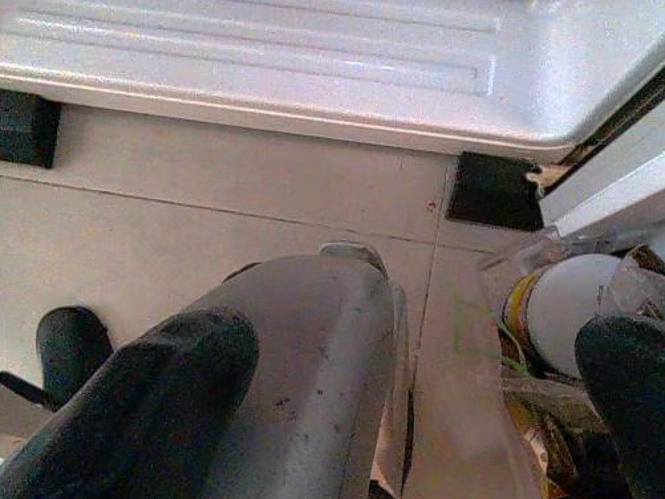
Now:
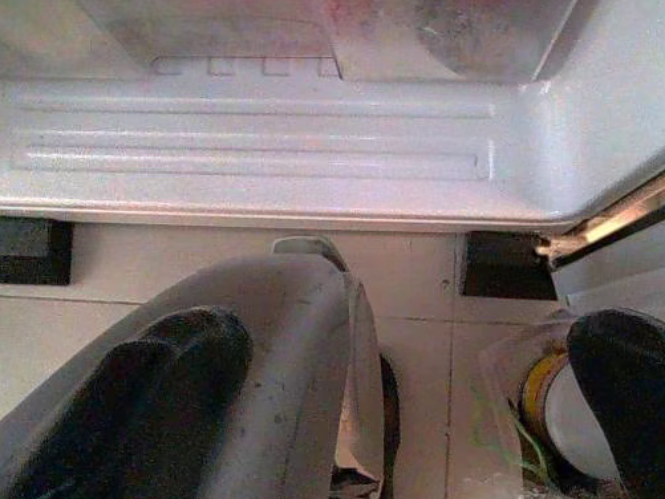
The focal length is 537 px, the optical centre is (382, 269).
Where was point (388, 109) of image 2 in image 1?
[394, 12]
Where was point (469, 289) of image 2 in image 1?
[455, 214]
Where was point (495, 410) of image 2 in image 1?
[467, 335]
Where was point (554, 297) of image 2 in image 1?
[540, 224]
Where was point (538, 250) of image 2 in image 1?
[527, 176]
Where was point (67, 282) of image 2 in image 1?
[49, 164]
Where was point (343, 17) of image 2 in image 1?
out of view
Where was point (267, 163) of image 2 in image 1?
[265, 55]
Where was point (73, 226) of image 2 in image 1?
[61, 106]
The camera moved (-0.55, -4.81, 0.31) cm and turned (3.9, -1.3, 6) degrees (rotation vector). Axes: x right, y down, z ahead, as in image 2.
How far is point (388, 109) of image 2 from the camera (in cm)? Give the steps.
Match in image 1: (394, 12)
Lens distortion: small
Corrected for the turn = (394, 12) rotated by (-3.9, 1.3, -6) degrees = (381, 55)
Shift in y = 55 - 109 = -54 px
Pixels from centre = 55 - 269 = -214 px
Depth = (focal length * move down - pixels from centre * move ahead) / shift = (537 * (-4.81) - (-214) * 0.31) / (-54) = (-2582.97 - (-66.34)) / (-54) = -2516.63 / (-54) = 46.6 cm
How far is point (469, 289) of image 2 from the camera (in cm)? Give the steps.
Match in image 1: (455, 214)
Lens distortion: small
Corrected for the turn = (455, 214) rotated by (-3.9, 1.3, -6) degrees = (463, 243)
Shift in y = 243 - 289 = -46 px
Pixels from centre = 243 - 269 = -26 px
Depth = (focal length * move down - pixels from centre * move ahead) / shift = (537 * (-4.81) - (-26) * 0.31) / (-46) = (-2582.97 - (-8.06)) / (-46) = -2574.91 / (-46) = 56.0 cm
